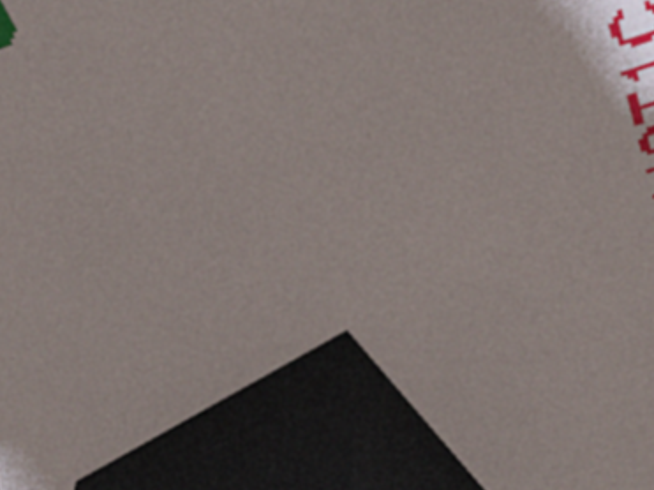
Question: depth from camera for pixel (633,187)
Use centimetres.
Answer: Estimated at 13.8 centimetres.

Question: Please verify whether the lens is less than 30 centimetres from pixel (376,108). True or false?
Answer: true

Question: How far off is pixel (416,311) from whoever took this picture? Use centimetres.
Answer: About 14.6 centimetres from the camera.

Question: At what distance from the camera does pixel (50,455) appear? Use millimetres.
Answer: Roughly 157 millimetres from the viewpoint.

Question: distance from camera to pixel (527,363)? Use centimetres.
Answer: It's 15.0 centimetres away.

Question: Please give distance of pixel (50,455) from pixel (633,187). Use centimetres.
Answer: ~7.5 centimetres

